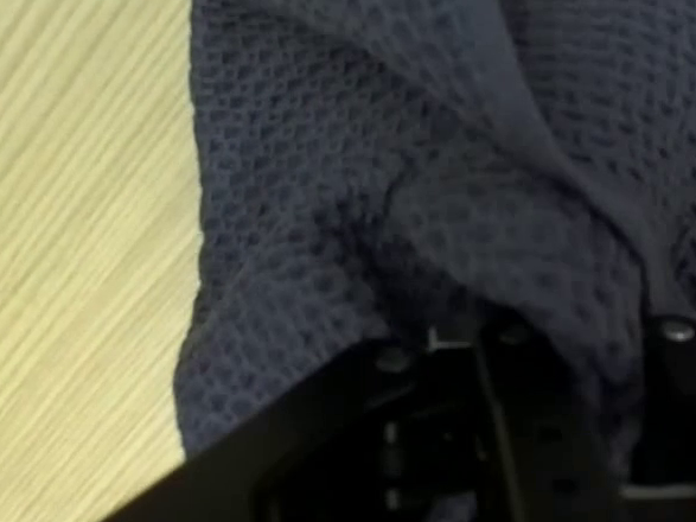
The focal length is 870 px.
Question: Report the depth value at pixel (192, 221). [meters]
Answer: 0.29

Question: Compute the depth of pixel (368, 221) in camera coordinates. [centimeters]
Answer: 14

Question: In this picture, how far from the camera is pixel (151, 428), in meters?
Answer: 0.32

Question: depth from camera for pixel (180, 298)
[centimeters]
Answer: 30

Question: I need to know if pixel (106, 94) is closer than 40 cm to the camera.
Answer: Yep.

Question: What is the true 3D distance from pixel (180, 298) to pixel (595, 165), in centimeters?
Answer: 20

